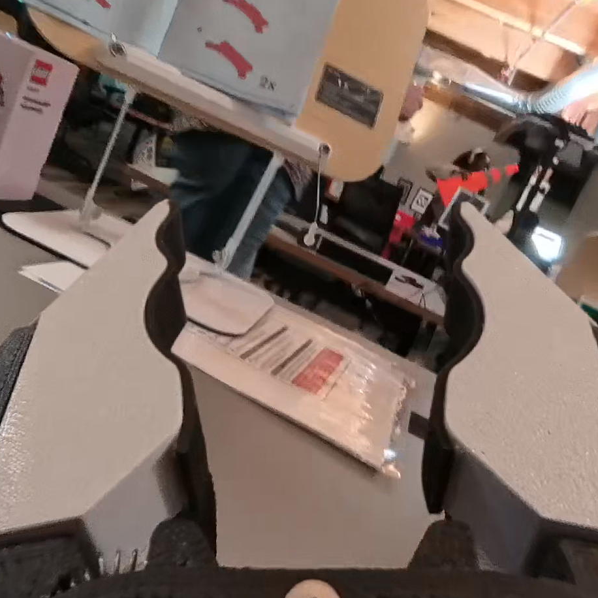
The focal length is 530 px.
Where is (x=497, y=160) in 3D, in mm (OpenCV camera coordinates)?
(1308, -922, 3325)

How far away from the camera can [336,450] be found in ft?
1.105

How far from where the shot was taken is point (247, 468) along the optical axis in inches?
11.03

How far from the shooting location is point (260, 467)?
0.936 ft

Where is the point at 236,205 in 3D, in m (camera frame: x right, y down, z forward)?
(-0.066, -0.103, 0.561)

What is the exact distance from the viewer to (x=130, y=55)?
391 mm

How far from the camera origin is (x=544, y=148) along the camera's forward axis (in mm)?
1506

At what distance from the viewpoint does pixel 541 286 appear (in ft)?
0.322

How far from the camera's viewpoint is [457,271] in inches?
4.12

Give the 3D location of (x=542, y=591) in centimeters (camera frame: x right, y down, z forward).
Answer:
(2.4, 2.8, 5.4)

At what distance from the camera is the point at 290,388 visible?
1.269ft

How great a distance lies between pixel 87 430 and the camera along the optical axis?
0.250ft
